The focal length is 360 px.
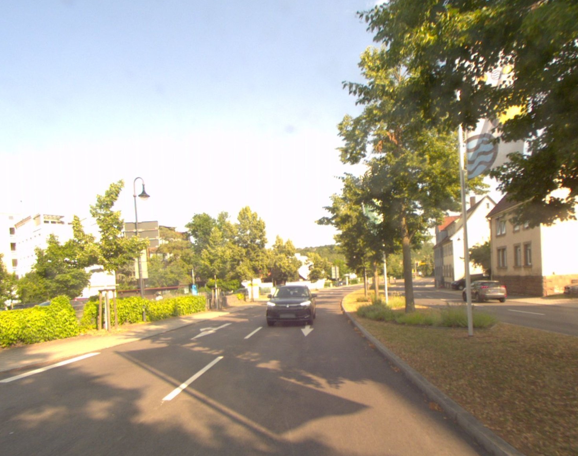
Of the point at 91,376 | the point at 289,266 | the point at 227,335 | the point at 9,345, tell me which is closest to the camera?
the point at 91,376

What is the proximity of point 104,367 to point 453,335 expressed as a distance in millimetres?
8871

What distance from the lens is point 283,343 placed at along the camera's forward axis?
1013 cm

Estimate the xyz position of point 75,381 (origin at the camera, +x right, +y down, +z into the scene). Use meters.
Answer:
(-4.15, 2.98, 6.66)

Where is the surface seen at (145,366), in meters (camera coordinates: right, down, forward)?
(-3.21, 3.10, 7.72)

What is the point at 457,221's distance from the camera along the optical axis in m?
49.5

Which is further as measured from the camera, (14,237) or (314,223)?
(14,237)

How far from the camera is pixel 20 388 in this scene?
6.30 metres

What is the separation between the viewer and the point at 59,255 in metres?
22.2

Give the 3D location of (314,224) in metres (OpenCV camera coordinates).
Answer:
(1.04, -0.06, 14.61)

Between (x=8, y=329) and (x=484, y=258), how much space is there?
4002cm

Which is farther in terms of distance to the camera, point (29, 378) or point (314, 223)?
point (314, 223)

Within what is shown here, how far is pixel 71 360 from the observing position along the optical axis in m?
8.64

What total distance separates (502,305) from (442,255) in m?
37.7

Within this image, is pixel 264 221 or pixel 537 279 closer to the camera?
pixel 537 279

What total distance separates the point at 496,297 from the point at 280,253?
33385mm

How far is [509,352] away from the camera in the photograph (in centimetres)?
689

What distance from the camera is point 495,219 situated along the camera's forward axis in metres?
32.9

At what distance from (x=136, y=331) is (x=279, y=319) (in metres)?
5.77

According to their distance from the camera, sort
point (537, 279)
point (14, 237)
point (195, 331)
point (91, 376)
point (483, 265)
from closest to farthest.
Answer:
point (91, 376) → point (195, 331) → point (537, 279) → point (483, 265) → point (14, 237)

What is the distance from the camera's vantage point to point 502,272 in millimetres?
30917

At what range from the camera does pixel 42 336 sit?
35.0ft

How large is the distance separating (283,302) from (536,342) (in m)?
8.34
